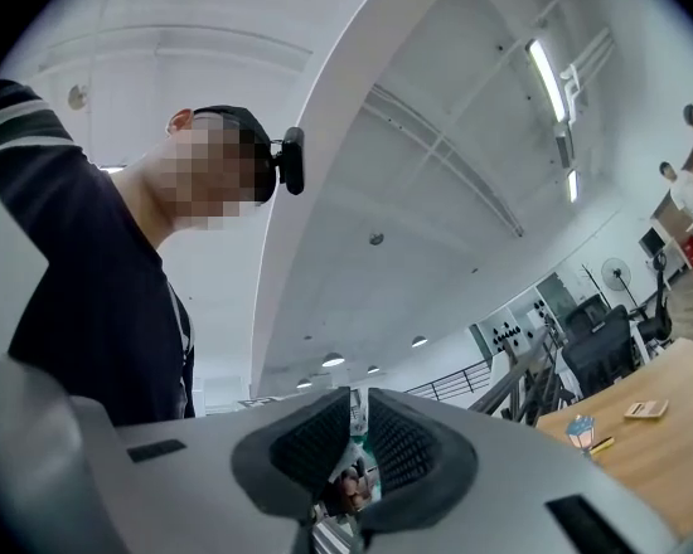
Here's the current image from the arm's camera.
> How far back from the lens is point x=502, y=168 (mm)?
I'd estimate 2248mm.
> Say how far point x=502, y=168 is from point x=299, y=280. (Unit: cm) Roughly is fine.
Around 389cm.
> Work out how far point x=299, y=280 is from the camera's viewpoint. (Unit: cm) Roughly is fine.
Somewhere near 338cm.
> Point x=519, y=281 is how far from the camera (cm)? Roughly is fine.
I'd estimate 371cm.
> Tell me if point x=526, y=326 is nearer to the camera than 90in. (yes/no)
No.
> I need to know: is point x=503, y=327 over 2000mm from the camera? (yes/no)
Yes.
